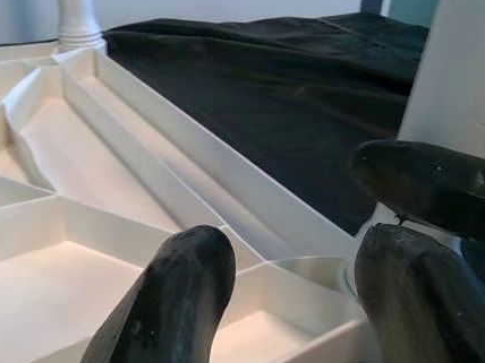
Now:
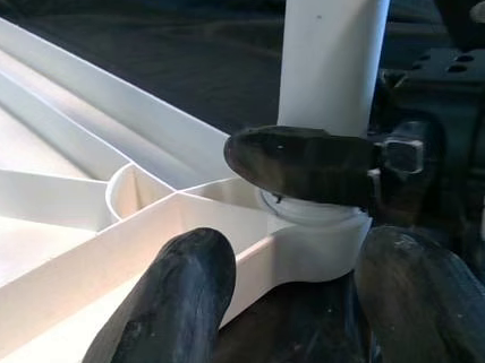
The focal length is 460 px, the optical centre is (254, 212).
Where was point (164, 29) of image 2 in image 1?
[253, 86]
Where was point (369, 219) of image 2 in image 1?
hidden
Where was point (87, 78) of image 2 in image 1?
[185, 129]
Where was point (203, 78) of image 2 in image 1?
[286, 139]
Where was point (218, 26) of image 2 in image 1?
[303, 89]
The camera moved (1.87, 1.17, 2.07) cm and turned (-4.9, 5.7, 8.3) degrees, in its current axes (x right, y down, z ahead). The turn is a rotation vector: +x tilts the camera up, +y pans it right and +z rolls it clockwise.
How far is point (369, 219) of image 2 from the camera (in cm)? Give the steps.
Match in image 1: hidden, so can't triangulate
Depth ≈ 19.7 cm
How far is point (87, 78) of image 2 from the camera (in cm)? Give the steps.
Match in image 1: (185, 129)
Lens distortion: small
Corrected for the turn = (185, 129) rotated by (4.9, -5.7, -8.3) degrees = (121, 100)
Shift in x = 121 - 87 = 34 px
Pixels from centre = 121 - 254 = -133 px
Depth = (focal length × move right - pixels from centre × move ahead) / shift = (460 × 1.87 - (-133) × 2.07) / 34 = (860.2 - (-275.31)) / 34 = 1135.51 / 34 = 33.4 cm
